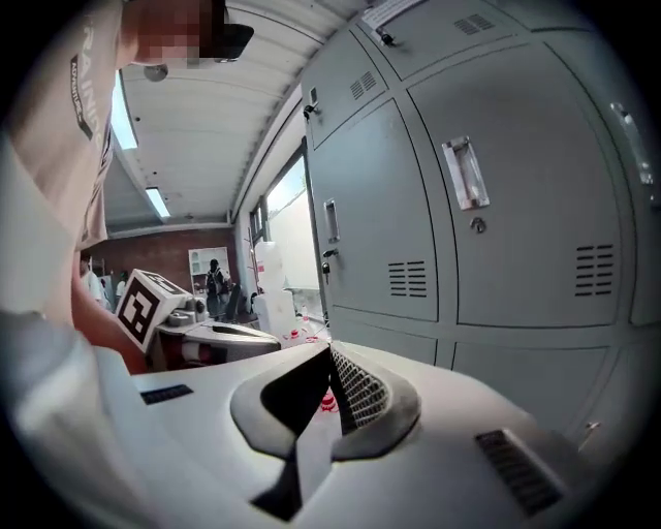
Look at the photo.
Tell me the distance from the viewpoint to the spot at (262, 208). About 288.4 centimetres from the camera.
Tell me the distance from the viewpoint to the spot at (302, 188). About 183.7 centimetres from the camera.
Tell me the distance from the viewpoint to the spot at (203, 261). About 329.9 centimetres from the camera.
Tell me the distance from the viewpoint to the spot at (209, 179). About 221.9 centimetres from the camera.
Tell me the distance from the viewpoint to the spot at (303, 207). About 186.1 centimetres from the camera.
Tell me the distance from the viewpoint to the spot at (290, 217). About 214.3 centimetres from the camera.
